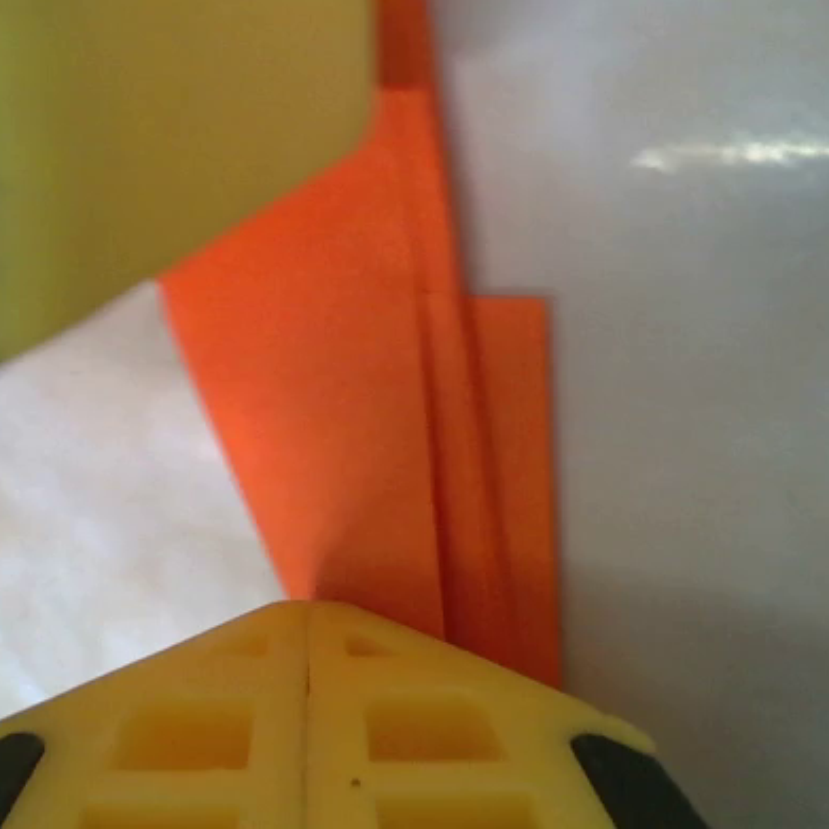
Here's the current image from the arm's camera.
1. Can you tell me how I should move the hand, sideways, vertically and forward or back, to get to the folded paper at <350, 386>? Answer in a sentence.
The arm brings its fingertips to the folded paper at <350, 386> by translating the gripper 0.004 m right, 0.029 m up and 0.007 m forward.
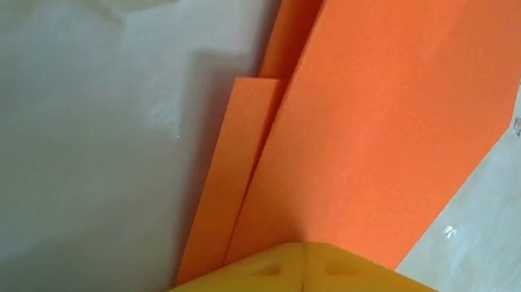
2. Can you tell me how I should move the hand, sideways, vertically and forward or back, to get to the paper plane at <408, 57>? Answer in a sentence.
The arm brings its fingertips to the paper plane at <408, 57> by translating the gripper 0.021 m right, 0.033 m up and 0.024 m forward.
